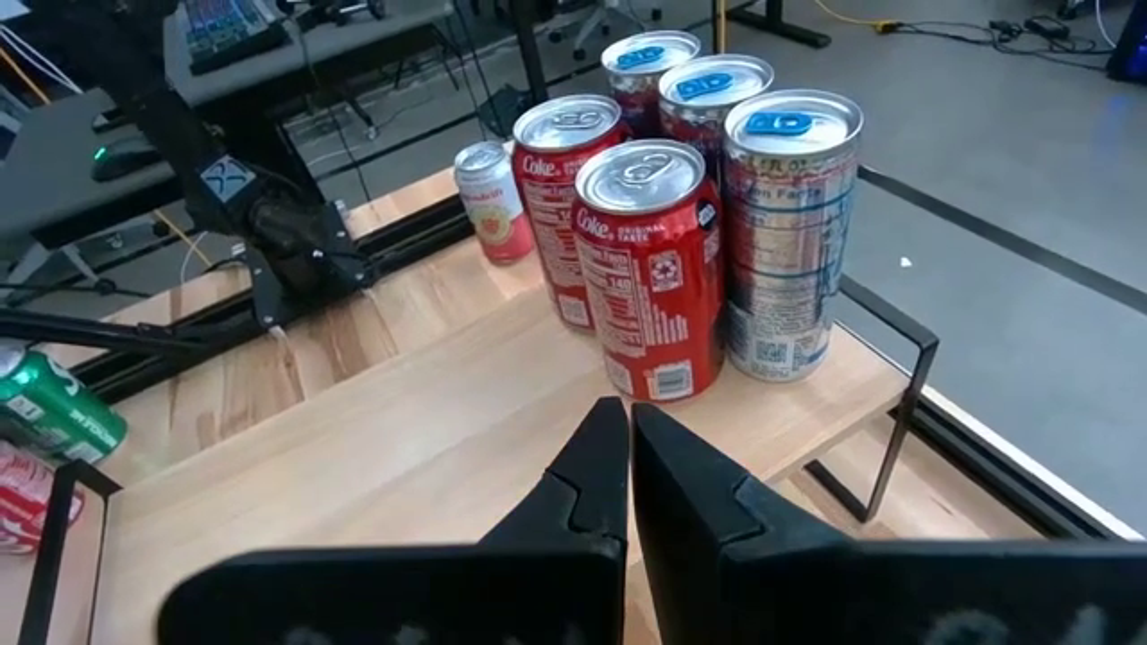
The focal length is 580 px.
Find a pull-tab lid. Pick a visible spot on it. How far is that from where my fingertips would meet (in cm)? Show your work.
Where the fingertips would meet: at (641, 419), depth ≈ 10.9 cm
Pull-tab lid: at (642, 176), depth ≈ 24.0 cm
Ahead = object depth - fingertip depth = 24.0 - 10.9 = 13.1 cm
Right of the fingertips ≈ 1.3 cm
Down from the fingertips ≈ -7.8 cm
Straight-line distance = √(ahead² + right² + down²) = √(13.1² + 1.3² + (-7.8)²) = 15.3 cm
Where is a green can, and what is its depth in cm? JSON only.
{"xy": [74, 427], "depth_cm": 52.0}
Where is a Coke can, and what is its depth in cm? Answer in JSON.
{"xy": [570, 126], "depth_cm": 28.4}
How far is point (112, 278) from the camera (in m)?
2.399
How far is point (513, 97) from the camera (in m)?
2.881
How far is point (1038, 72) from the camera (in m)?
2.306
